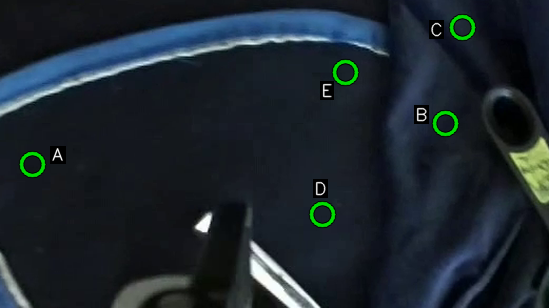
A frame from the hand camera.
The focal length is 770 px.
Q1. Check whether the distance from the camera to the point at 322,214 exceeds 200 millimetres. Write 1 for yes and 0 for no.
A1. 1

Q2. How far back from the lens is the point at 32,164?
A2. Roughly 389 millimetres.

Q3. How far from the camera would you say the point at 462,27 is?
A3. Looks like 372 millimetres.

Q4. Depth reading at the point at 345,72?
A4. I'd say 375 millimetres.

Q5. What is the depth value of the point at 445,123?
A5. It's roughly 372 millimetres from the lens.

